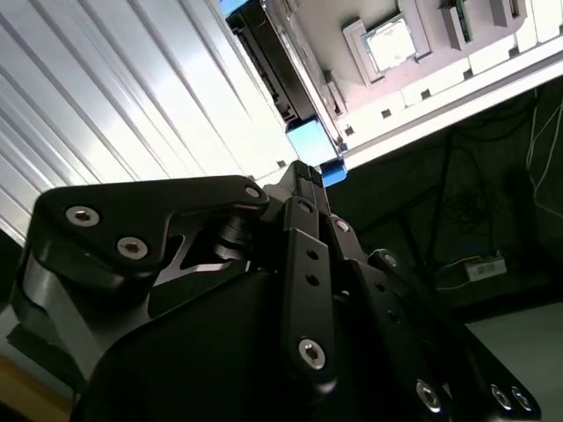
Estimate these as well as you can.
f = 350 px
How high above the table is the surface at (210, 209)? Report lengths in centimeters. 26.8 centimeters
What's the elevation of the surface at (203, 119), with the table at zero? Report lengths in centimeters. 0.0 centimeters
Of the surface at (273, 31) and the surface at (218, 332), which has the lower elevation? The surface at (273, 31)
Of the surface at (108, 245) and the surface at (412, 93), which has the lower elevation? The surface at (412, 93)
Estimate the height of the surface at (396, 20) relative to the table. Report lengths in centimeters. 1.8 centimeters
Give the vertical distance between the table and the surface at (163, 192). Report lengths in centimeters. 27.2 centimeters
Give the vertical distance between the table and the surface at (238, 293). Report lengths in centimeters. 29.2 centimeters
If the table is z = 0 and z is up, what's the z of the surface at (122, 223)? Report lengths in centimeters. 28.9 centimeters
